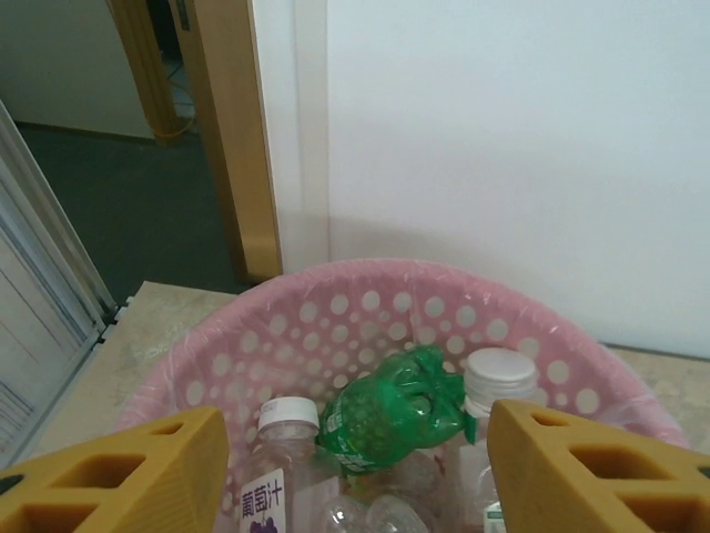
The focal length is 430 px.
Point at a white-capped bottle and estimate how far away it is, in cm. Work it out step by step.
Location: (292, 476)
Edge pixels: (246, 464), (338, 464)
Size in pixels = 338 - 246 = 92 px
Actual size: about 5.8 cm
Distance from the camera = focal length * actual size / size in pixels = 430 * 5.8 / 92 = 27.1 cm
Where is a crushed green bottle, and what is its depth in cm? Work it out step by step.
Location: (401, 410)
Edge pixels: (367, 376), (417, 448)
Size in pixels = sqrt((417 - 367)^2 + (448 - 376)^2) = 88 px
Actual size: about 5.6 cm
Distance from the camera = focal length * actual size / size in pixels = 430 * 5.6 / 88 = 27.4 cm
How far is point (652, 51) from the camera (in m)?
0.322
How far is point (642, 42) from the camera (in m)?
0.319
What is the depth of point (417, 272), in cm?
28.3
